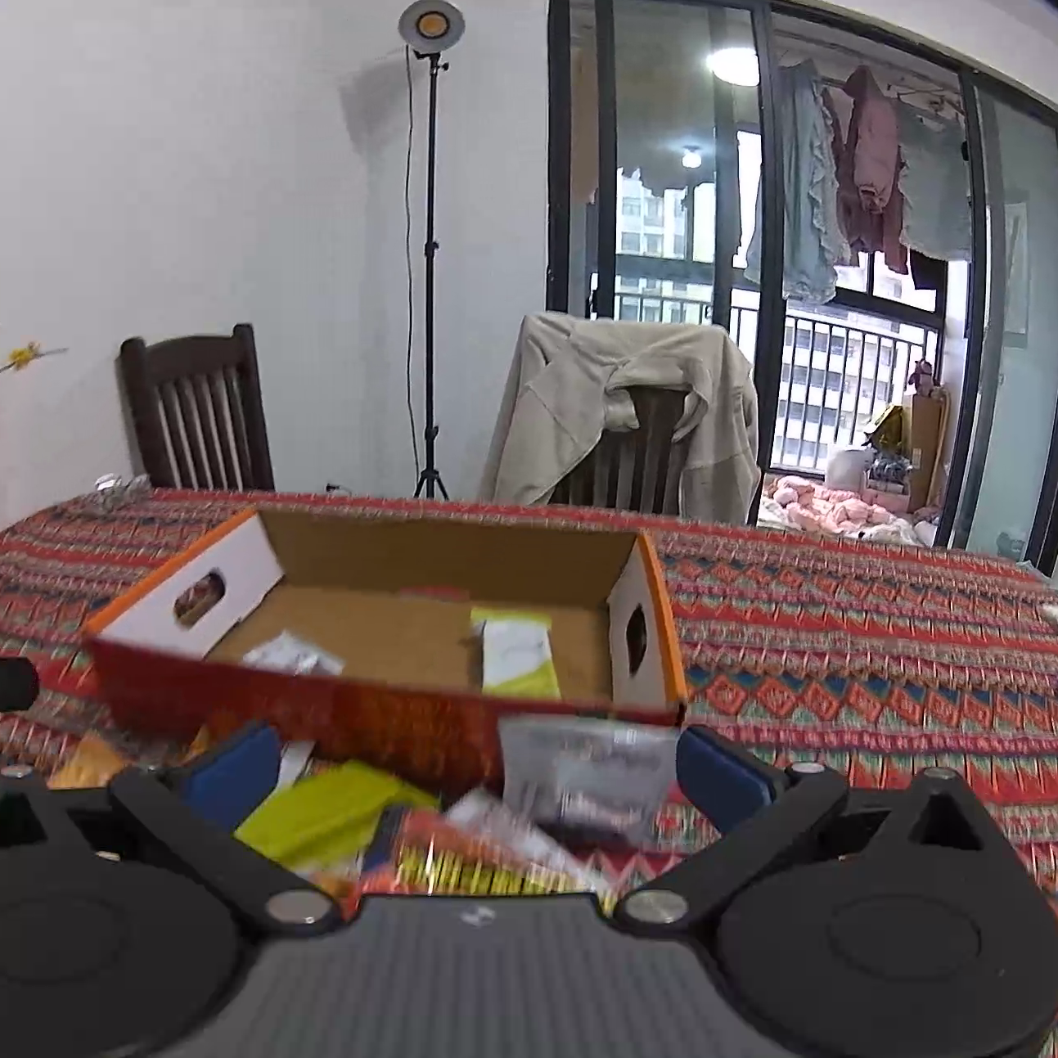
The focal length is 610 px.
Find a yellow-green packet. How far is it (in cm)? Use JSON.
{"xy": [516, 653], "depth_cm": 38.1}
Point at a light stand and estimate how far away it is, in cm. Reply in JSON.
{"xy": [429, 239], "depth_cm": 155.2}
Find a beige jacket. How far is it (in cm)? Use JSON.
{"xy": [627, 411], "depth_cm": 115.4}
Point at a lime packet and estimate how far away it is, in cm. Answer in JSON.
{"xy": [323, 812], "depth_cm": 23.4}
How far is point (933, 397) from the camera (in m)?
2.892
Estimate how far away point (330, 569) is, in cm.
50.9
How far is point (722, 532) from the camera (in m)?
0.659
